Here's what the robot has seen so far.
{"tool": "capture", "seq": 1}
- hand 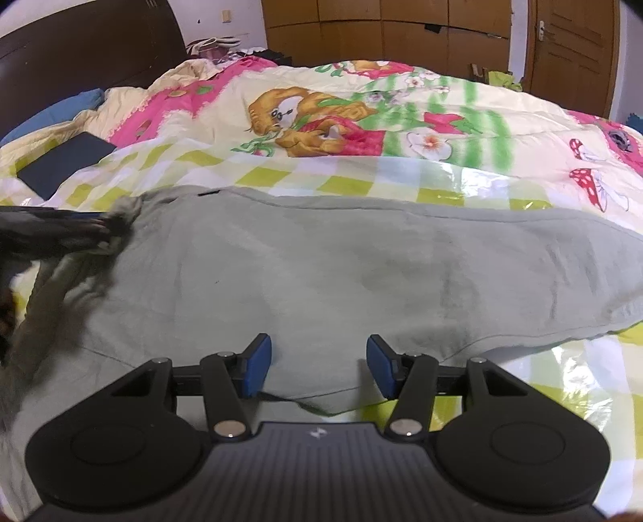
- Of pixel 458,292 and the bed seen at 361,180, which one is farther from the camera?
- The bed seen at 361,180
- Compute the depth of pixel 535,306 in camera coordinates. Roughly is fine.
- ~19 centimeters
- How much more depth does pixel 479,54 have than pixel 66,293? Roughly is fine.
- ~109 centimeters
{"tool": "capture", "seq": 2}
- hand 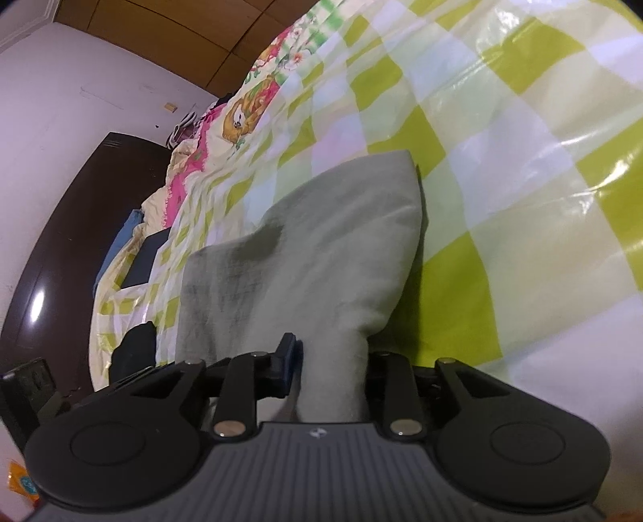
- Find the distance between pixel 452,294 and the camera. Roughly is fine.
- ~12 centimeters
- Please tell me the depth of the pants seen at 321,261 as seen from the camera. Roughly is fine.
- ~16 centimeters
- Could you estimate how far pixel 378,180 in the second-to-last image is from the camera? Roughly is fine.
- ~33 centimeters
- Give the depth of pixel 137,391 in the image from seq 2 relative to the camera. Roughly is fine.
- ~7 centimeters
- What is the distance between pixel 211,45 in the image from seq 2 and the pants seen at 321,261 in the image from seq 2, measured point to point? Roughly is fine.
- ~242 centimeters
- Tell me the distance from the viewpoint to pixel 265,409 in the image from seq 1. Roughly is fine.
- ~15 centimeters
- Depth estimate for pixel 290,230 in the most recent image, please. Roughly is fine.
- ~18 centimeters
